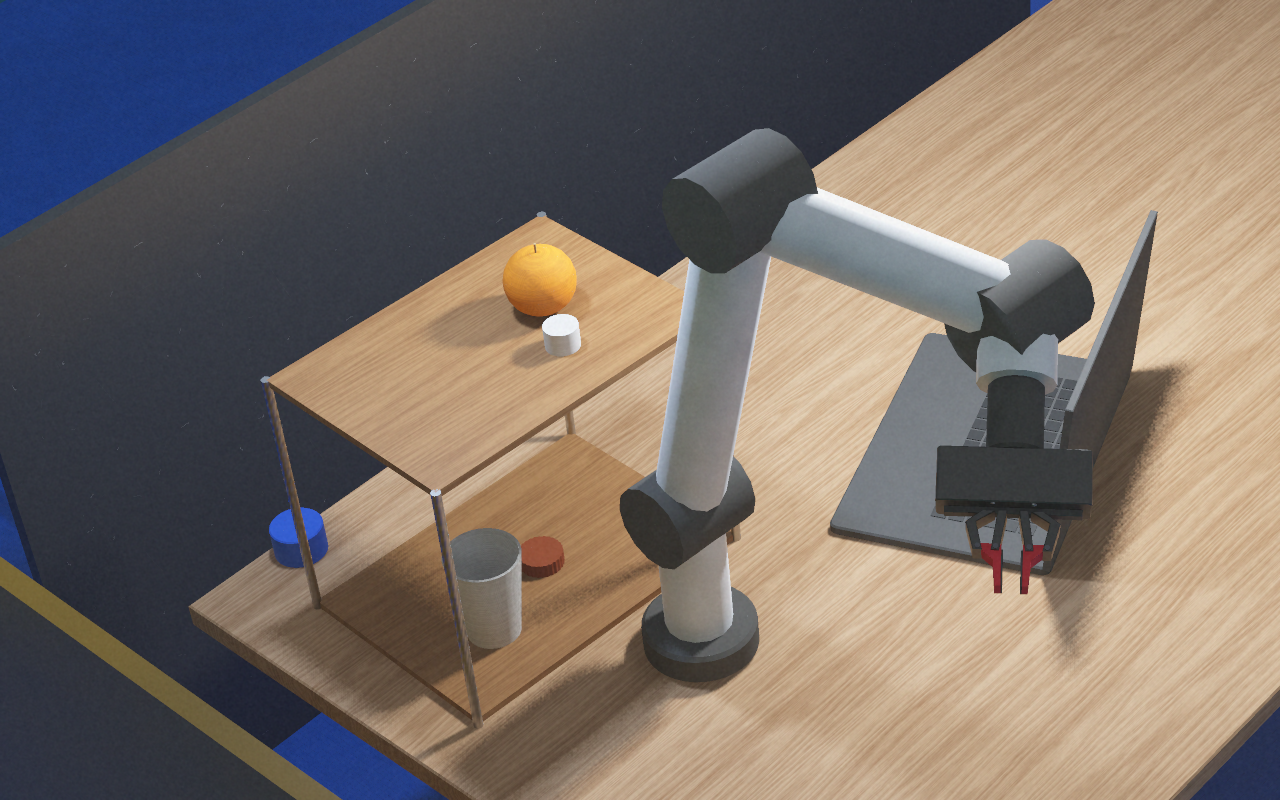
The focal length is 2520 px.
### Need to know the nearer one: the cylinder at column 289, row 539 or point column 828, row 185.
The cylinder at column 289, row 539.

### Need to know the nearer one: the cup at column 489, row 585 or point column 343, row 485.
The cup at column 489, row 585.

### What's the z-distance of the cap at column 542, row 556 from the camera?
2.64 m.

### Could you estimate how far point column 711, row 646 is from the camera?
2.50 m.

### Tell me how far it is between the cylinder at column 289, row 539 and the cap at column 542, row 556.
0.27 m.

